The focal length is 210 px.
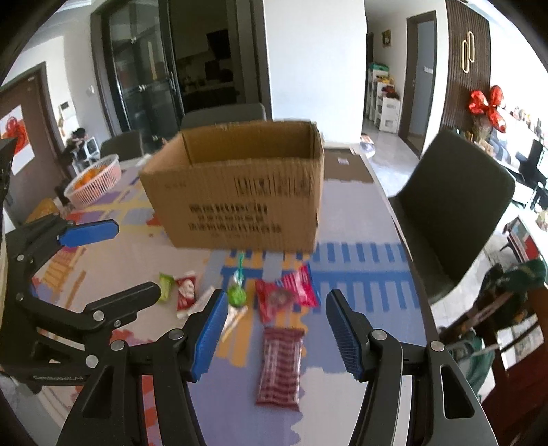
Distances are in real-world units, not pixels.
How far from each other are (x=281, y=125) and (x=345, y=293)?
26.8 cm

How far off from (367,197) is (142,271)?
446mm

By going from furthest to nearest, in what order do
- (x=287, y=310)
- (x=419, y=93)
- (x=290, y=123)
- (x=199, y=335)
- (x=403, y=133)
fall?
(x=403, y=133), (x=419, y=93), (x=290, y=123), (x=287, y=310), (x=199, y=335)

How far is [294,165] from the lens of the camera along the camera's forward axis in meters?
0.201

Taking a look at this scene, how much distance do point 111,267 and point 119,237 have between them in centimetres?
8.4

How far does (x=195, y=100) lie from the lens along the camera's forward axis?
9.184ft

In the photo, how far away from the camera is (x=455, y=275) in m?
0.456

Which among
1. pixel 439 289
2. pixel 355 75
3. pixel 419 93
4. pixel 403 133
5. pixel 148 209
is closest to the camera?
pixel 148 209

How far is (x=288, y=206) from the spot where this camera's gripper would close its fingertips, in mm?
134

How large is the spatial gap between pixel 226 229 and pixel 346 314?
0.736 feet

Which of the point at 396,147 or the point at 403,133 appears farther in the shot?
the point at 403,133

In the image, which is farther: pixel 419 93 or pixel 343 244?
pixel 419 93

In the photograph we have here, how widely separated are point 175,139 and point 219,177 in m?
0.170

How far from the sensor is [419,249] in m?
0.572

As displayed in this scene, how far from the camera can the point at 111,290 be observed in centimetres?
27.3

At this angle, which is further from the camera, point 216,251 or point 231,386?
point 216,251

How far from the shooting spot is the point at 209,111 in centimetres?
70.7

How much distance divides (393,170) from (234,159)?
2170 mm

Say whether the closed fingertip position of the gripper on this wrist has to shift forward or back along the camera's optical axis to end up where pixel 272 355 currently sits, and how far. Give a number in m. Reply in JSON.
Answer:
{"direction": "forward", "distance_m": 0.074}

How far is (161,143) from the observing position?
159.6 cm

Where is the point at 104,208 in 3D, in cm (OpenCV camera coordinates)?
(-50.1, -8.1, 45.9)

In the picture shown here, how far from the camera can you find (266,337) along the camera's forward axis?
22.0 centimetres

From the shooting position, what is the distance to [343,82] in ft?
3.303

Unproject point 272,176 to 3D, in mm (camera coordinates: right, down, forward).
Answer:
(-4, -62, 213)

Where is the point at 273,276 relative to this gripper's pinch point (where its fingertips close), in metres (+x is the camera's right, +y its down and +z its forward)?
(-0.006, 0.018, 0.157)

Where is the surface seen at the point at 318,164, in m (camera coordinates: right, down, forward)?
(0.041, -0.072, 0.199)

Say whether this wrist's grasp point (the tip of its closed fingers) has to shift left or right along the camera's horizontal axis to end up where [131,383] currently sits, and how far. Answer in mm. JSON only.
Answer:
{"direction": "left", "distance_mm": 53}
